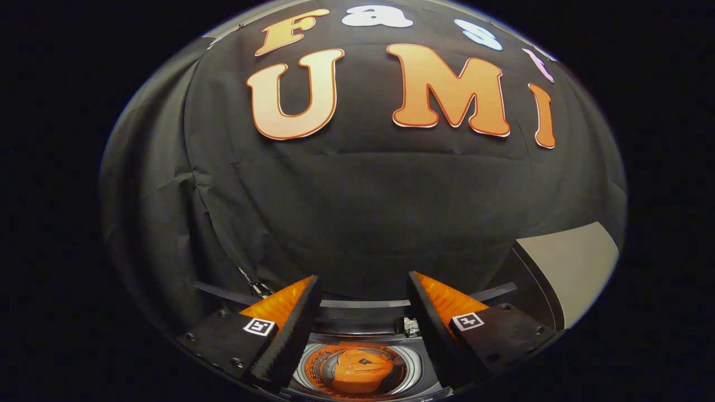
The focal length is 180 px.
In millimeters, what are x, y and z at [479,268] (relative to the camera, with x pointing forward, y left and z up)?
(542, -451, -285)

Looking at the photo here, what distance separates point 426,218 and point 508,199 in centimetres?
29.2

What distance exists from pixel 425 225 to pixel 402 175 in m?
0.176

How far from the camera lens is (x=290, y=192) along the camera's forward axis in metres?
0.470

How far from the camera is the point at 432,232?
489mm

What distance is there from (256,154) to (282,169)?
10.0cm

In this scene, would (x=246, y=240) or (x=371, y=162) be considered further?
(x=246, y=240)

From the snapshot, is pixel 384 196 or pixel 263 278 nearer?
pixel 384 196

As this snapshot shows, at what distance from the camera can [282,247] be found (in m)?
0.560

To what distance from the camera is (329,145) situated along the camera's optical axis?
407mm

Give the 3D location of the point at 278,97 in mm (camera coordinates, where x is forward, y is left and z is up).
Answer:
(345, 217, 313)

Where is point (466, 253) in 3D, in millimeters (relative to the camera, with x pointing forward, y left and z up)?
(515, -351, -194)

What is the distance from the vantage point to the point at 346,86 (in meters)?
0.334

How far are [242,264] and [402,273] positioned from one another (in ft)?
2.055

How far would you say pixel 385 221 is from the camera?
483 mm

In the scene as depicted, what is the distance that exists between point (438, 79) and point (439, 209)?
40.1 cm

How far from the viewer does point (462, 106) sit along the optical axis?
0.331 metres

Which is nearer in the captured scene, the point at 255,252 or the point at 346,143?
the point at 346,143

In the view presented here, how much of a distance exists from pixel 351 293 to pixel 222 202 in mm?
613

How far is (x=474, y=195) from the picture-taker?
435mm

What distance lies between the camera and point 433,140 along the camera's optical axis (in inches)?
15.10
